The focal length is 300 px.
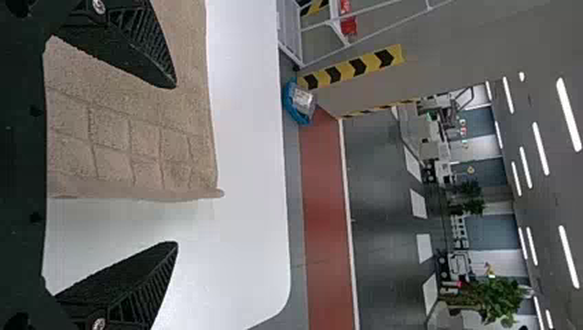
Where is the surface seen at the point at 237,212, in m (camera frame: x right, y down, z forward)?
(-0.068, 0.056, 0.345)

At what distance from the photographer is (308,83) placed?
232.7cm

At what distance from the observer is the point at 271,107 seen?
0.445 m

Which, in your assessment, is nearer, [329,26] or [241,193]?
[241,193]

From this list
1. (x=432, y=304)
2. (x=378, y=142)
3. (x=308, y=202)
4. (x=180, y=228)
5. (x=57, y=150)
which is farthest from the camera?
(x=432, y=304)

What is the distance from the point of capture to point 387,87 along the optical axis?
2355 mm

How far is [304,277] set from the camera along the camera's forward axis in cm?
199.2

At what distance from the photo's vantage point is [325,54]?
7.352 feet

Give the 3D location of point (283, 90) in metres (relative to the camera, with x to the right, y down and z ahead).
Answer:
(-0.086, -0.529, 2.144)

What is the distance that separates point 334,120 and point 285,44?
3.533 feet

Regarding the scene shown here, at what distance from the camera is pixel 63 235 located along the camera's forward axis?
7.70 inches

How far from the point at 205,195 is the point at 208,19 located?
0.218 meters

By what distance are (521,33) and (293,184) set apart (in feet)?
5.574

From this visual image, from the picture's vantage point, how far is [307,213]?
216.7 centimetres

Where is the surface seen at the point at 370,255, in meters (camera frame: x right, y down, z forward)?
(0.821, 1.007, 3.281)

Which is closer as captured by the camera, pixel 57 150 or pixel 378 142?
pixel 57 150

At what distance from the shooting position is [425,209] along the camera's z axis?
24.661 feet

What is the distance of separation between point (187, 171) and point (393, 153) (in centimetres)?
538.1

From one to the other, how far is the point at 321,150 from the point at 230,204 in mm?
2261

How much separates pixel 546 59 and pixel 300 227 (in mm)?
2090

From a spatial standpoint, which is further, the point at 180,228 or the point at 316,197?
the point at 316,197

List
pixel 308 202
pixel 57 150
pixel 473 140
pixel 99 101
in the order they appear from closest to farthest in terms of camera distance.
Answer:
pixel 57 150
pixel 99 101
pixel 308 202
pixel 473 140

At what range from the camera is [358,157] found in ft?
11.365
